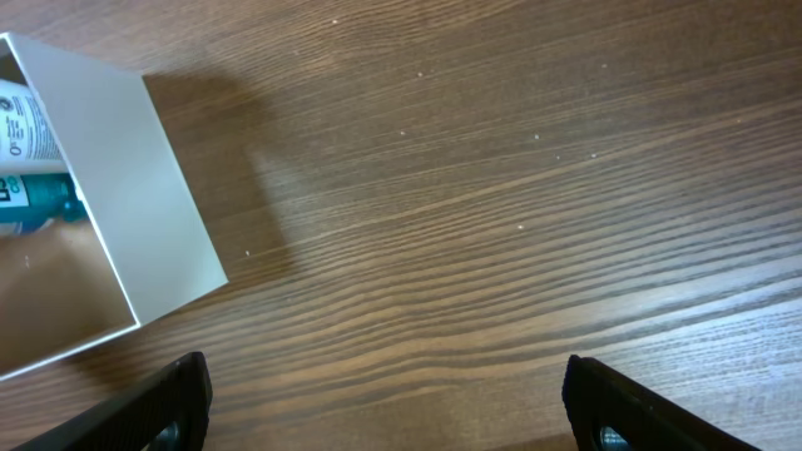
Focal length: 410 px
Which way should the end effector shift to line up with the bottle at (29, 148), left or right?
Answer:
left
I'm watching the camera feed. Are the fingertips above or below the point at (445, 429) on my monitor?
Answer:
above
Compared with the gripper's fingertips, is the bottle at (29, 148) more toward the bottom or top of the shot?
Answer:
top
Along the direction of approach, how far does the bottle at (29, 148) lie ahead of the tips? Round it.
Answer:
16cm
